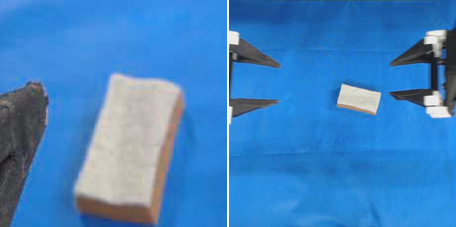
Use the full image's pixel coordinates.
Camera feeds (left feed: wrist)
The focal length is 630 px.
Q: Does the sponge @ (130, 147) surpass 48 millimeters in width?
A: Yes.
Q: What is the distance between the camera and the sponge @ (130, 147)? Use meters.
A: Approx. 0.449 meters.
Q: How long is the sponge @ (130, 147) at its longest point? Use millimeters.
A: Approx. 109 millimeters.
